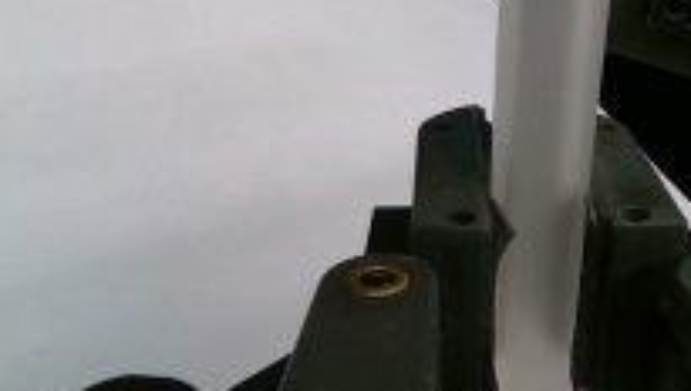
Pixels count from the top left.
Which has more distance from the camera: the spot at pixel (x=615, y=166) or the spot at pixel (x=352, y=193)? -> the spot at pixel (x=352, y=193)
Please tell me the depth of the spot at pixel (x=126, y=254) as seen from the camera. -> 0.265m
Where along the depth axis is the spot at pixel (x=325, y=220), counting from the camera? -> 0.316m
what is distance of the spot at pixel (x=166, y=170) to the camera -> 0.295m
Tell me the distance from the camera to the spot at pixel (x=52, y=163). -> 0.275m
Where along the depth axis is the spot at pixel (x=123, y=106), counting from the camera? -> 0.306m
